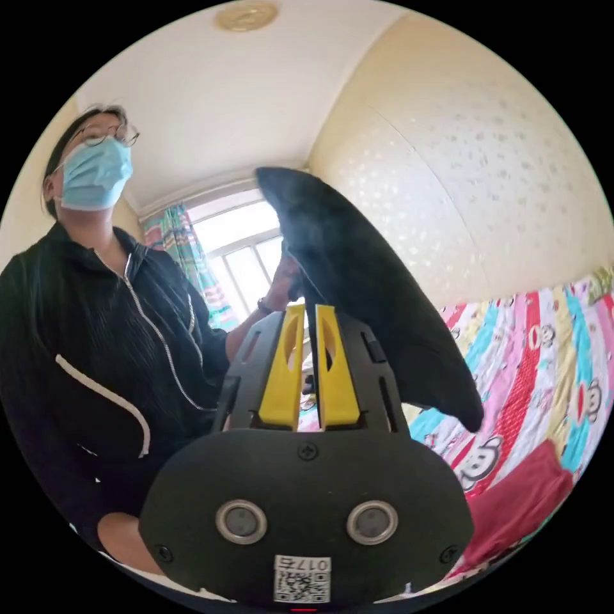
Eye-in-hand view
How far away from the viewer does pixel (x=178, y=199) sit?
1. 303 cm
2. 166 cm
2

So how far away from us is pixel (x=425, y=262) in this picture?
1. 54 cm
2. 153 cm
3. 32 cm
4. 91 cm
2

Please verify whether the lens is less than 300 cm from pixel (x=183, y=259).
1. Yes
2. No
1

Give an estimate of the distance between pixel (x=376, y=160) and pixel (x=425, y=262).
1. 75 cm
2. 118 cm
2

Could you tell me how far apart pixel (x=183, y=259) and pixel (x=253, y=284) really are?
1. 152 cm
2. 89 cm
2

